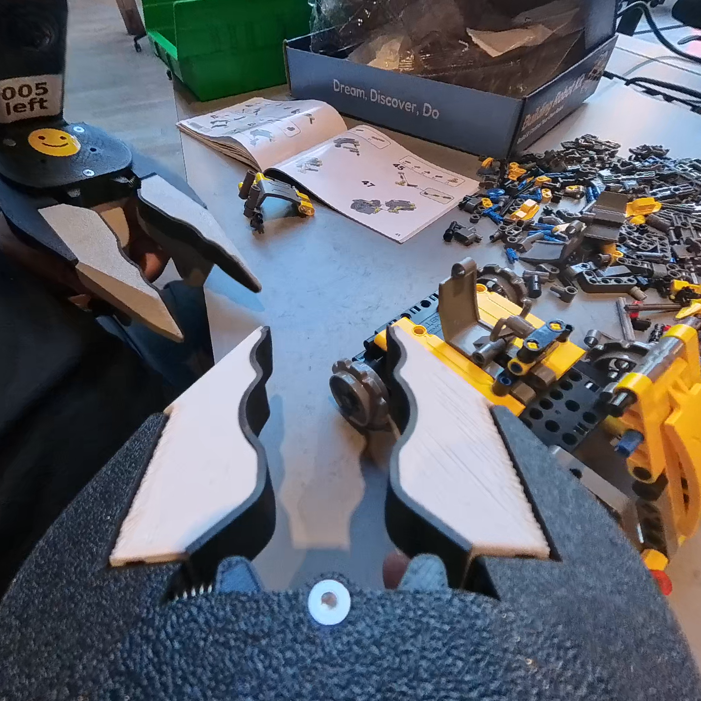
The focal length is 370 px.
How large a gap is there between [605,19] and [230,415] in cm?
55.1

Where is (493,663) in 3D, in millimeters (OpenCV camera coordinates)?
(18, 39, 45)

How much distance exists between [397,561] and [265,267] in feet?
0.731

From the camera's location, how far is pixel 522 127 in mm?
366

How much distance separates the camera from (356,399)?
18.2 cm

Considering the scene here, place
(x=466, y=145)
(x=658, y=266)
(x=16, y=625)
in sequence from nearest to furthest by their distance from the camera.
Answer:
(x=16, y=625) < (x=658, y=266) < (x=466, y=145)

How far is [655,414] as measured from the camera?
12.0cm

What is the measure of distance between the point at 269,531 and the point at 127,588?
2.7 cm

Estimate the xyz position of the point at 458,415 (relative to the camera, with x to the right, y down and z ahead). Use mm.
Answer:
(26, 16, 93)

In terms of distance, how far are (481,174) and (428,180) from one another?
0.054 meters

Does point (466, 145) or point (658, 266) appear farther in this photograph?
point (466, 145)

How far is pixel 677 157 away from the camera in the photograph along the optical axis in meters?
0.392

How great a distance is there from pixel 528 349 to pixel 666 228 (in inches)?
10.05

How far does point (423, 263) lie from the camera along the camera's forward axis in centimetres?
28.8

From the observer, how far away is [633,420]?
122 millimetres

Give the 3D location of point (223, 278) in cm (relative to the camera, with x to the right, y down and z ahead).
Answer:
(-10.0, -5.5, 27.9)

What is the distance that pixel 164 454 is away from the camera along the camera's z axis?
7.7cm

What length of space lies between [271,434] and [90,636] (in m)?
0.148

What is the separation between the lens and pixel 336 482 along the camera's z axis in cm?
17.8

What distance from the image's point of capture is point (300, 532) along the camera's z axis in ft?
0.533

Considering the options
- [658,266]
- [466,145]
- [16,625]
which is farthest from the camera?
[466,145]
